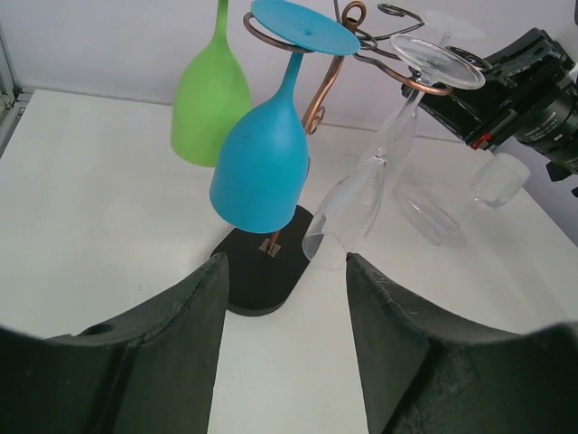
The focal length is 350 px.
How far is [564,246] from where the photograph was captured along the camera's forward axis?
0.77m

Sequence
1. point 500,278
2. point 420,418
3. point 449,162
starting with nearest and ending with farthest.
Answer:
point 420,418, point 500,278, point 449,162

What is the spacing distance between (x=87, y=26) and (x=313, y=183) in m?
0.49

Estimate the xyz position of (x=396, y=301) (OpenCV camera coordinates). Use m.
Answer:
(0.027, 0.022, 0.092)

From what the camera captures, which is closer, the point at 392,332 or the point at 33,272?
the point at 392,332

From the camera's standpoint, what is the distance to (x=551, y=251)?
2.426 ft

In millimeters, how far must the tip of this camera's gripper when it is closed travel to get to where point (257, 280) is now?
330

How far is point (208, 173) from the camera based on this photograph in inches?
24.08

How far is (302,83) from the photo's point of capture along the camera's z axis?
30.80 inches

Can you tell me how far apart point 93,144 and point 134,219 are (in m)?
0.18

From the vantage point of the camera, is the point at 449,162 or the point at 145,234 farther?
the point at 449,162

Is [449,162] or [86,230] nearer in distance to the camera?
[86,230]

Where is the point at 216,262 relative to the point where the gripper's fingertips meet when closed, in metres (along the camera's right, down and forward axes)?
(-0.026, -0.002, -0.017)

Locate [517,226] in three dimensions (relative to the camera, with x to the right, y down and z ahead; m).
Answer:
(0.498, 0.019, 0.770)

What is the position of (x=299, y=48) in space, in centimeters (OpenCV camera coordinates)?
(0.5, -10.1, 20.8)

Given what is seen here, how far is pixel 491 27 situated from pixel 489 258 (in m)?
0.52

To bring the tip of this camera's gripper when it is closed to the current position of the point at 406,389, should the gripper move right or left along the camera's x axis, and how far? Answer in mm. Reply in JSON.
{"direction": "right", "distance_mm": 26}

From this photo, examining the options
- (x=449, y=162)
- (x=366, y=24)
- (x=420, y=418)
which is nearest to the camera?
(x=420, y=418)

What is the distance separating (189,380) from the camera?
9.0cm

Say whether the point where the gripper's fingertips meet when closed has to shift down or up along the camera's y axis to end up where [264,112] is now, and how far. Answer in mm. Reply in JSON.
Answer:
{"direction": "up", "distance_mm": 99}

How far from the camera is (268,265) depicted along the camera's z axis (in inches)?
19.36

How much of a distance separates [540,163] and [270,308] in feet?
2.84

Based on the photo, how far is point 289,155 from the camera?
0.28m

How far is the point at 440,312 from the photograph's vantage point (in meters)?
0.09

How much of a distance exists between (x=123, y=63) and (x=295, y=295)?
1.816 ft

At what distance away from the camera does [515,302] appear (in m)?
0.60

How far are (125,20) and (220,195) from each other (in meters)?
0.51
